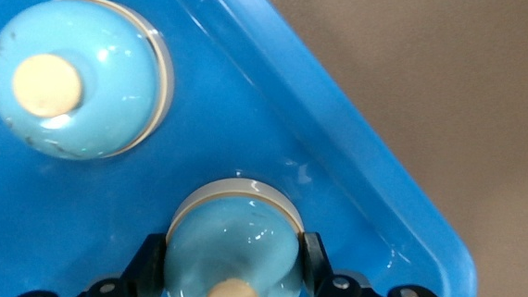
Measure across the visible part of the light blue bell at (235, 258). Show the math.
Physical size ~ 5.2 cm
Edge pixels: (165, 258), (299, 258)
Size in the image = 299 - 165 = 134 px
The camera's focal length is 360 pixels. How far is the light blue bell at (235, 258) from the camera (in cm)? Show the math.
Depth = focal length * physical size / size in the image = 360 * 5.2 / 134 = 14.0 cm
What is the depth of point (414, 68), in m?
0.158
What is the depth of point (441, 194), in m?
0.169
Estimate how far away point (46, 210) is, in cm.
16.4
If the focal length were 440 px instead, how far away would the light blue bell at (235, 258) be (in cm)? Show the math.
Depth = focal length * physical size / size in the image = 440 * 5.2 / 134 = 17.1 cm
